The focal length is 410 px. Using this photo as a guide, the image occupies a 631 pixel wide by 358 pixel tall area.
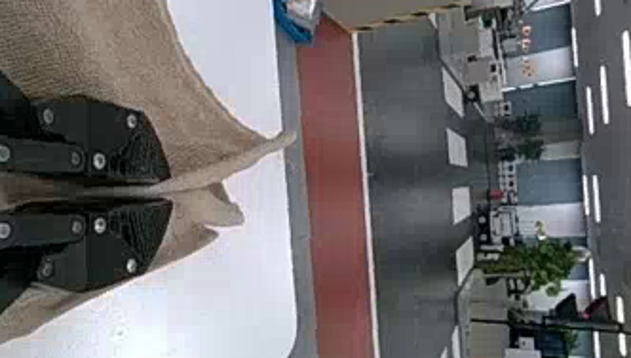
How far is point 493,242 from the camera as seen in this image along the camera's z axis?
8.926 m

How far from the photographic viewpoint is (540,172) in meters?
14.387

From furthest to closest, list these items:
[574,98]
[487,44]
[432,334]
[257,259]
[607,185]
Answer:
1. [574,98]
2. [607,185]
3. [487,44]
4. [432,334]
5. [257,259]

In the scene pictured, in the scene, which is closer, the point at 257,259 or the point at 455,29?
the point at 257,259

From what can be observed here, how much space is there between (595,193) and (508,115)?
4.044 meters

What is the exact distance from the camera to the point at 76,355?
9.43 inches

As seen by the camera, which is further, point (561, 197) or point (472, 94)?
point (561, 197)

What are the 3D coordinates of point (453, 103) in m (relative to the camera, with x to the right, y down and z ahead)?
(2.406, -1.308, 7.279)

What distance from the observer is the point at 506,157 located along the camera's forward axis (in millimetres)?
14432

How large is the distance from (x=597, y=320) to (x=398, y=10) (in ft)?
16.586

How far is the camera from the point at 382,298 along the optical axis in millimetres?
3242

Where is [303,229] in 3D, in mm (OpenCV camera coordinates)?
(-67, 270, 2196)

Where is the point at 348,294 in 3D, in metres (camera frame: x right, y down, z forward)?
(0.214, 0.749, 2.664)

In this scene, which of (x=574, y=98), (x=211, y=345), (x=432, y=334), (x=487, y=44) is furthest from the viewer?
(x=574, y=98)

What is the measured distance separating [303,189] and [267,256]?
1.817 meters

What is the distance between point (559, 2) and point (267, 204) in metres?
14.350

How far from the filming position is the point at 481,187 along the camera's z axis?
10468 millimetres

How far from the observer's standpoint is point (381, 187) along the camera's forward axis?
134.68 inches

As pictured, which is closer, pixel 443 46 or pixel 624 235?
pixel 443 46

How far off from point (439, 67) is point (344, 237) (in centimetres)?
460.3

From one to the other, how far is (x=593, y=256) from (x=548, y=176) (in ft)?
10.897

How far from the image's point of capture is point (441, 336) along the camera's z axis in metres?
5.149

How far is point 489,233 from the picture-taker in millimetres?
9132
